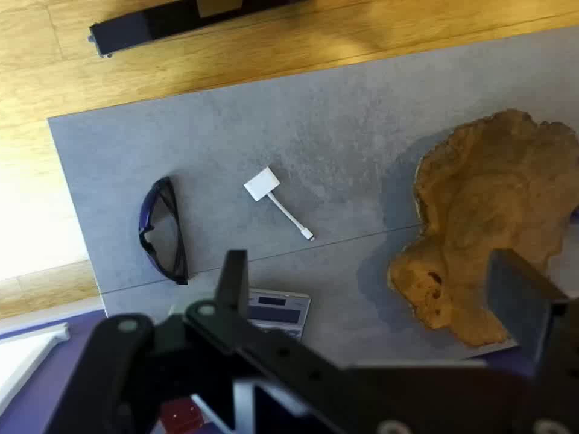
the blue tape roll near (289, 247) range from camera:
Not in the image
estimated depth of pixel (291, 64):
1.301 metres
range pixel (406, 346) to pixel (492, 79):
0.389 metres
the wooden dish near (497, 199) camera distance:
0.612 metres
